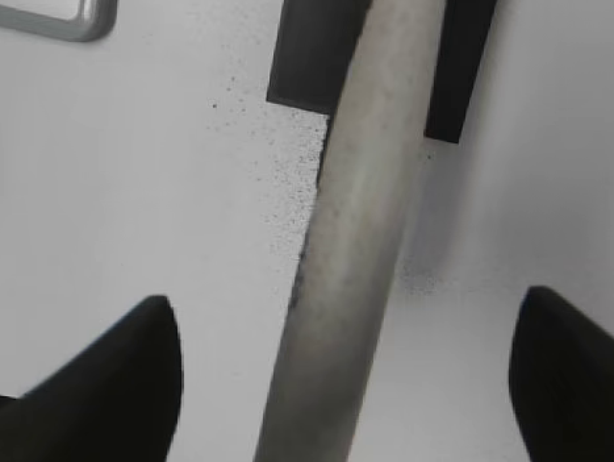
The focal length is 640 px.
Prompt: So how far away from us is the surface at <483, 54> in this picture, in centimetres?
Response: 24.2 centimetres

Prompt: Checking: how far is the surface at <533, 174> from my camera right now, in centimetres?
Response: 25.5 centimetres

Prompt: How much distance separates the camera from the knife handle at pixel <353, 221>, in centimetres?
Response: 12.1 centimetres

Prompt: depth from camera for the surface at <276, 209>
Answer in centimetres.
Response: 27.0 centimetres

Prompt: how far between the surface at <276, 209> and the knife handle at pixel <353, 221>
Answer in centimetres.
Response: 15.1 centimetres

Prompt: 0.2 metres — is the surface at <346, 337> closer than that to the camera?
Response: yep

